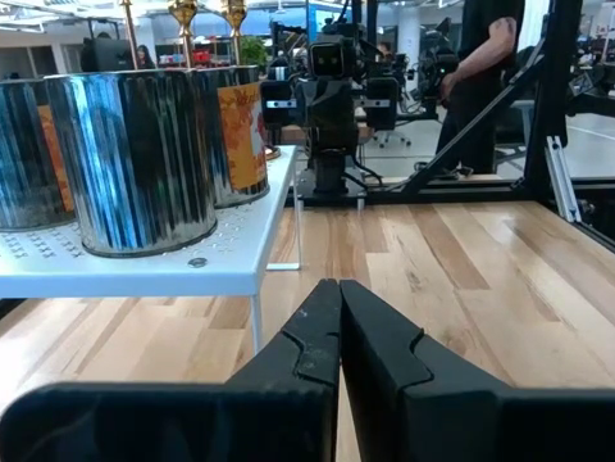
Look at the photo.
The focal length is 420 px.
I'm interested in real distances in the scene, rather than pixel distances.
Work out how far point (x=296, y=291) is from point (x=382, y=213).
~10.3 inches.
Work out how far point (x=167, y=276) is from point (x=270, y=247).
~2.4 inches.
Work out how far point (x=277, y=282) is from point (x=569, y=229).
~15.9 inches.
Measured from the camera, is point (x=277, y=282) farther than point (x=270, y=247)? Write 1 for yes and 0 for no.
1
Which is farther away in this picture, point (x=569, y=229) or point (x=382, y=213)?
Point (x=382, y=213).
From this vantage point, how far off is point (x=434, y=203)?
~27.6 inches.
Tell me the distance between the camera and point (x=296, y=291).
~17.8 inches.
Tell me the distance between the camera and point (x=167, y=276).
~7.7 inches.
